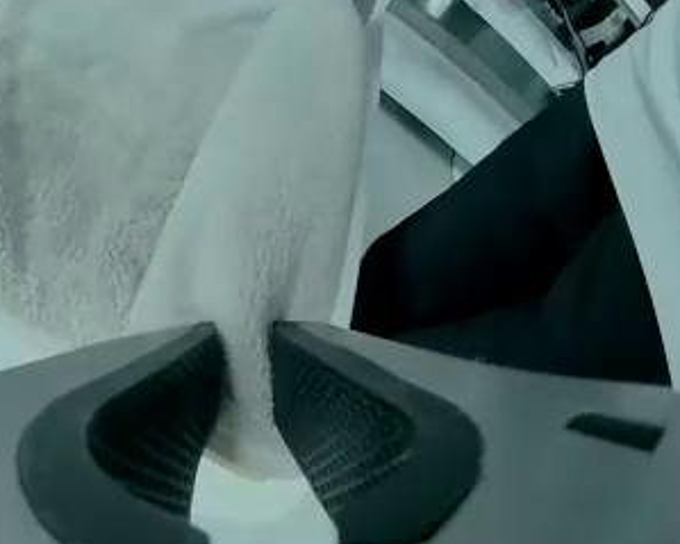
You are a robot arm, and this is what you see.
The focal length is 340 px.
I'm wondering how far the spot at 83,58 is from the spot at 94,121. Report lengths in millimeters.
Somewhere around 48 mm.
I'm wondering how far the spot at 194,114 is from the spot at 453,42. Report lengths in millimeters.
Somewhere around 1867 mm.
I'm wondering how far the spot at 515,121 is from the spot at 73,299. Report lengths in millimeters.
Somewhere around 2177 mm.
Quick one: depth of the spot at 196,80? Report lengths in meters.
Close to 0.166 m.
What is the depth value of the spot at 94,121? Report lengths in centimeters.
It's about 12.8 cm away.
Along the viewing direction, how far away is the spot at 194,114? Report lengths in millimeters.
It's 162 mm away.
